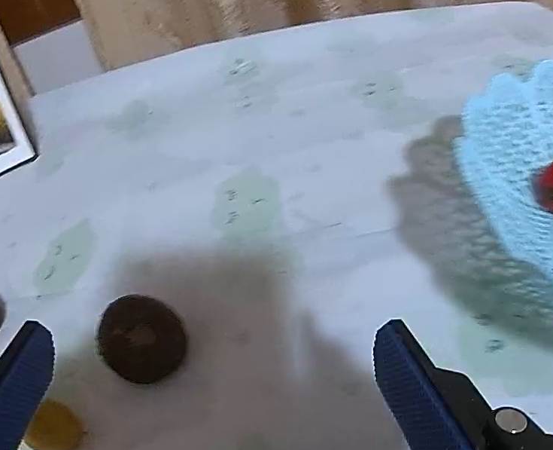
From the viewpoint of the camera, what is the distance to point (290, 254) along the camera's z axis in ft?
0.810

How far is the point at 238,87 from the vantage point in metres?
0.416

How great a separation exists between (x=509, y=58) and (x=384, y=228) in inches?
9.85

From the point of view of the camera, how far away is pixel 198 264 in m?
0.255

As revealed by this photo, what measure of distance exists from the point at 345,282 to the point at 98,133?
301 mm

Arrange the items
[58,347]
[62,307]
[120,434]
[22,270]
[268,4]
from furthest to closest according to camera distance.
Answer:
1. [268,4]
2. [22,270]
3. [62,307]
4. [58,347]
5. [120,434]

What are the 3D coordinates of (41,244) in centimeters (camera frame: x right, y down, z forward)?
(-16.5, 1.5, 29.8)

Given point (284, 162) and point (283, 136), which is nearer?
point (284, 162)

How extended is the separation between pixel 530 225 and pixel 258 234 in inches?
5.93

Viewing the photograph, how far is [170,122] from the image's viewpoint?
1.294 ft

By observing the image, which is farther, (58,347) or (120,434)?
(58,347)

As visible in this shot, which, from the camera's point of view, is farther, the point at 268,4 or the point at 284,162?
the point at 268,4

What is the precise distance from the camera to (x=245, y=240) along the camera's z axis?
263mm

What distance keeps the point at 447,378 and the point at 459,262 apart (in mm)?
141

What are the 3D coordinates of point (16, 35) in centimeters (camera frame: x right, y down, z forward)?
(-45.1, -33.7, 67.7)

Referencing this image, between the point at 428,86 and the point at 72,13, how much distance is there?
62.6 centimetres

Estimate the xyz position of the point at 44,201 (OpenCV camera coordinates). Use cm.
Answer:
(-18.7, -1.8, 34.2)

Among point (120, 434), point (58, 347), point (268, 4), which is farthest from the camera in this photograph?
point (268, 4)

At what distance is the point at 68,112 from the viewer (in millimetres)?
454

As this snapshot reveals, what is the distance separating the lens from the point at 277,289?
0.230 m

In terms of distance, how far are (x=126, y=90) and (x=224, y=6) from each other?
218mm

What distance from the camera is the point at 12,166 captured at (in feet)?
1.318

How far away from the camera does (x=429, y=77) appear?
1.197 ft
